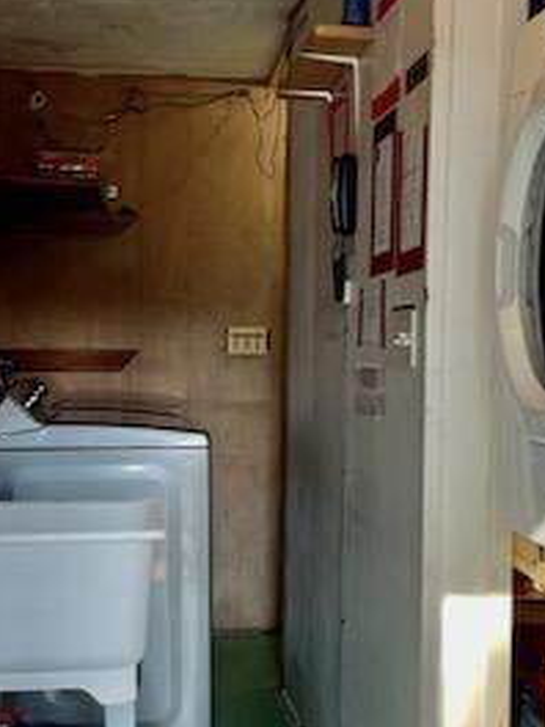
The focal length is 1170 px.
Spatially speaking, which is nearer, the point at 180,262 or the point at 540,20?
the point at 540,20

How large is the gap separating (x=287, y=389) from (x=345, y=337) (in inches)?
50.7

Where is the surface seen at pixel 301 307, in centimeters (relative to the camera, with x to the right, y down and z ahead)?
(10, -18, 387)

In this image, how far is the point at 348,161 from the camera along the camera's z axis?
9.79 feet

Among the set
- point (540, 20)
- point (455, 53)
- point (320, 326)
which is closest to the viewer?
point (540, 20)

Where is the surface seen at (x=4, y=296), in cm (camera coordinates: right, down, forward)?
(-107, -26, 471)

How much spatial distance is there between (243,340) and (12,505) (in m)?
2.15

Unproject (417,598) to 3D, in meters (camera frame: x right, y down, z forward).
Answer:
(0.28, 0.46, 2.26)

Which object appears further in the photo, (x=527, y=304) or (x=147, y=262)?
(x=147, y=262)

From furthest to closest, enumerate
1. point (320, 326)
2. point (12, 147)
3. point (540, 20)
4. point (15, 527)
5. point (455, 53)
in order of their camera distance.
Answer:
1. point (12, 147)
2. point (320, 326)
3. point (15, 527)
4. point (455, 53)
5. point (540, 20)

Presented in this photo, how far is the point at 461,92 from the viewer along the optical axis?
219 cm

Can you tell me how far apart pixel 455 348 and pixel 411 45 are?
646 mm

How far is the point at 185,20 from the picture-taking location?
4043 millimetres

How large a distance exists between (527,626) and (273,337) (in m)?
2.57

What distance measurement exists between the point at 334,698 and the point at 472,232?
1464mm

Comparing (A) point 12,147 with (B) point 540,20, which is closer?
(B) point 540,20

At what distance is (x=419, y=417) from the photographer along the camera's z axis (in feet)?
7.36

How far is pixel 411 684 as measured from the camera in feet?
7.58

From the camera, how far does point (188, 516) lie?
3.40 m

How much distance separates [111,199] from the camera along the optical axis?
4.16m

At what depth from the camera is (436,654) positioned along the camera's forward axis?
7.23 ft

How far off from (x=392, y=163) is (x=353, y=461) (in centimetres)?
77

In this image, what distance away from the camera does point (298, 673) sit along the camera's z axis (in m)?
3.75
